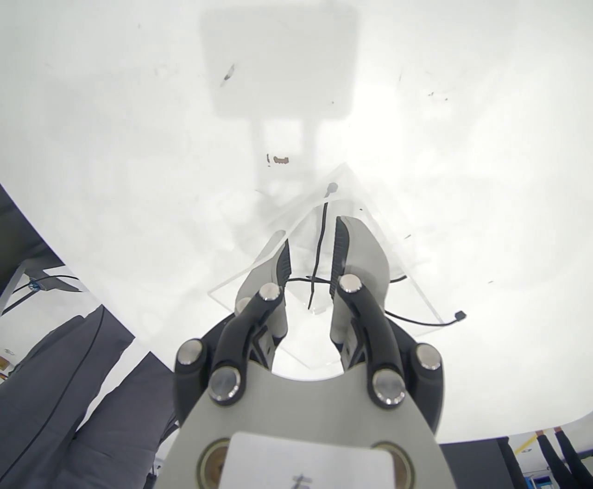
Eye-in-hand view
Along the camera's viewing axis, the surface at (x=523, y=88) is 89mm out.
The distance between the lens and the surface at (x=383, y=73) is 92mm.
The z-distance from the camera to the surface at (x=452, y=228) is 128mm.
